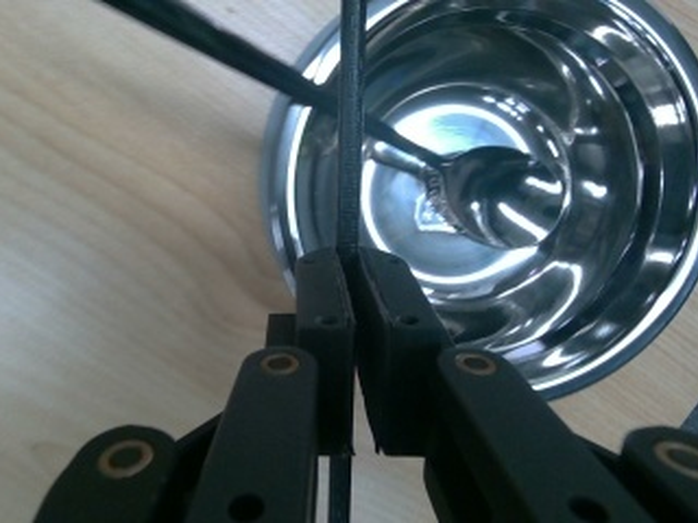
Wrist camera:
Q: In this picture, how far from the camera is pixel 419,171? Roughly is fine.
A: approx. 7 inches
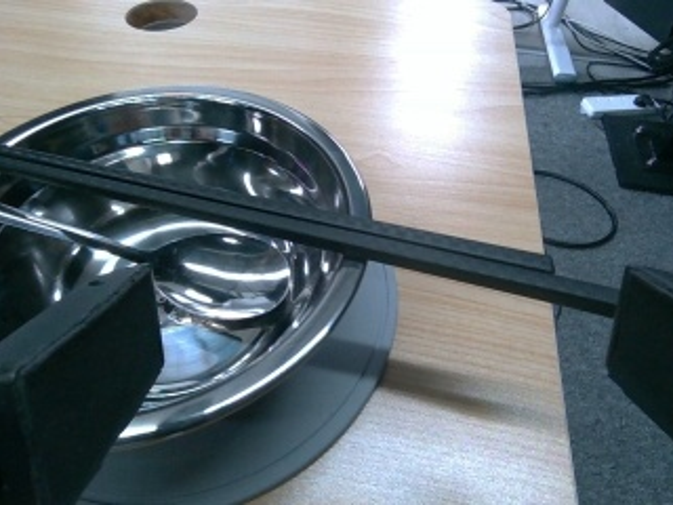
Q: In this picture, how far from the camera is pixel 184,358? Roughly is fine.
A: approx. 6 inches
